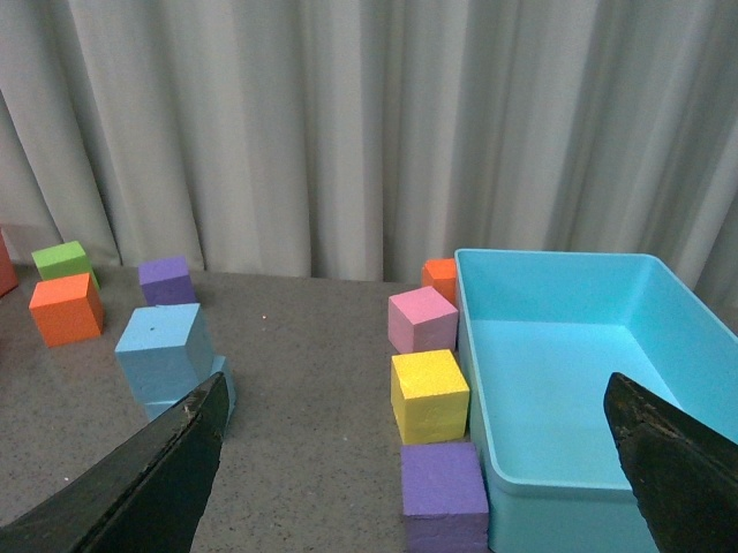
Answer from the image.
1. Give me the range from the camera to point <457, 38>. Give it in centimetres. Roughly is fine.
Maybe 54 centimetres.
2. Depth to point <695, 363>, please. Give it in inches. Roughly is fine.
Its depth is about 18 inches.
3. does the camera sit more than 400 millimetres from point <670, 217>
yes
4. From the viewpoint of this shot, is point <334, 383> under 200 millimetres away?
no
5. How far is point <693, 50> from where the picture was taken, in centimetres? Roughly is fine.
The depth is 50 centimetres.
